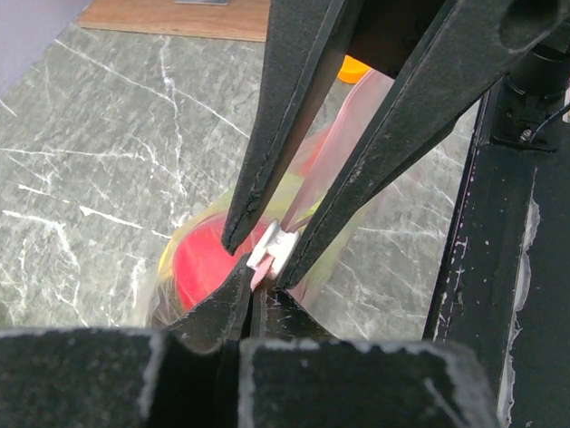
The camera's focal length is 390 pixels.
**How far off is point <496, 382> from point <393, 335>? Report lengths in inches.**
3.6 in

**How distant is point <369, 22> from point <126, 136>? Report lengths in inches.**
19.5 in

**Which is the more distant of point <369, 22> and point <126, 136>?**
point <126, 136>

**So how far is point <278, 164> from point <547, 76>? Report lengths in inches.**
18.6 in

**I'd like the distance from the camera to point <547, 76>. Report lengths in inches.**
17.4 in

**Has point <46, 202> got more than 10 in of space between it and the camera?**
yes

**Estimate how far from the lens point <496, 382> is. Report lengths in inches.**
13.3 in

